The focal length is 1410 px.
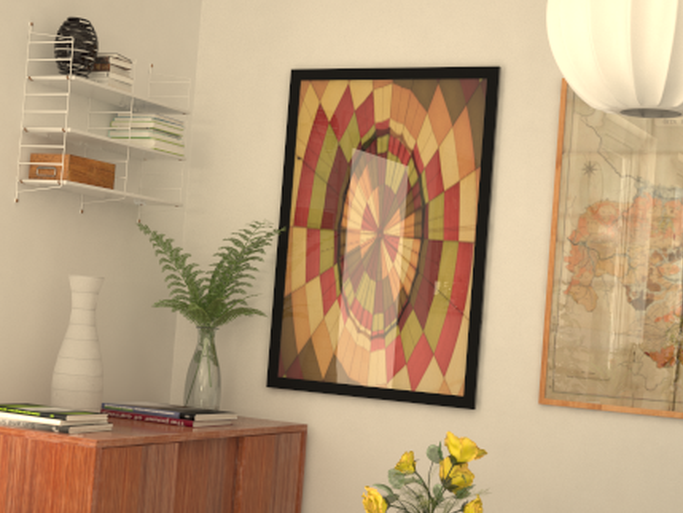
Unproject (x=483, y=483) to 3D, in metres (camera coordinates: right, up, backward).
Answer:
(0.46, -0.74, -4.64)

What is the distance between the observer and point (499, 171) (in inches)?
185

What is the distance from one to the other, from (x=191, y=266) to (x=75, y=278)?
0.61 meters

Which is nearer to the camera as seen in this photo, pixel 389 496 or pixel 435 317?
pixel 389 496

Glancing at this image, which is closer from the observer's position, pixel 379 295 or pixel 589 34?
pixel 589 34

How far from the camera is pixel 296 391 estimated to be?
495cm

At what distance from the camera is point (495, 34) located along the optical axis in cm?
473

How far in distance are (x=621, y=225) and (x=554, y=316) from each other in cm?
36

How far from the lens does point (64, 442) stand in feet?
12.5

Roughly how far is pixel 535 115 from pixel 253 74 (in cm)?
108

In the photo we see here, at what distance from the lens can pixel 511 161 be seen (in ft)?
15.3

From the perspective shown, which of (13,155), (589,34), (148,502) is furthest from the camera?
(13,155)

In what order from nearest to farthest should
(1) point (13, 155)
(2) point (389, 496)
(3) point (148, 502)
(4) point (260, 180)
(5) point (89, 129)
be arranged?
1. (2) point (389, 496)
2. (3) point (148, 502)
3. (1) point (13, 155)
4. (5) point (89, 129)
5. (4) point (260, 180)

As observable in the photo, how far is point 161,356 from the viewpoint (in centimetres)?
511

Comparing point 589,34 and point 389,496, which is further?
point 389,496

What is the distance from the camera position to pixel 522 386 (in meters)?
4.61

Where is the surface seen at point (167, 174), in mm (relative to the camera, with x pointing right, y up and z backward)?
(-629, 296, -5086)

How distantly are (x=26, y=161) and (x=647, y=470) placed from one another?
7.06ft

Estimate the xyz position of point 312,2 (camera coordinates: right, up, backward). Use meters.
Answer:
(-0.10, 0.90, -5.04)

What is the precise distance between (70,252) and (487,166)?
4.59ft

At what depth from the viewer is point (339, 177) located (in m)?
4.92

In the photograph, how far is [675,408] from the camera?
4.38 m

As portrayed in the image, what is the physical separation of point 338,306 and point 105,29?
1.23 metres
